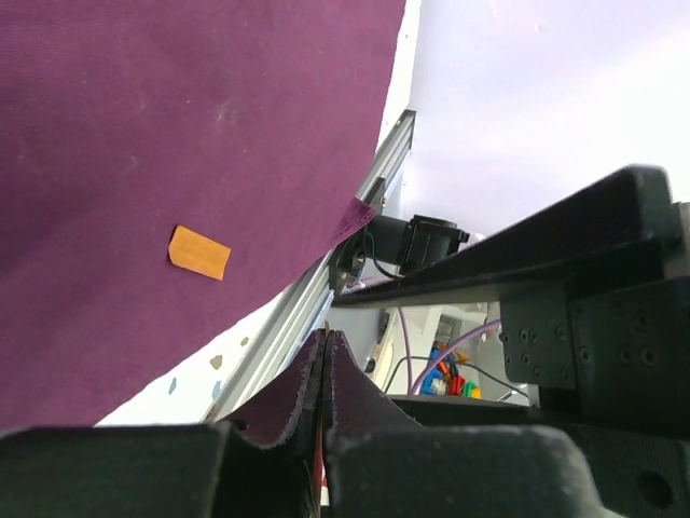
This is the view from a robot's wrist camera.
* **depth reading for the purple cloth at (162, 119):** 186mm
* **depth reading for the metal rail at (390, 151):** 658mm
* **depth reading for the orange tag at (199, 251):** 239mm
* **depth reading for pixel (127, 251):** 187mm
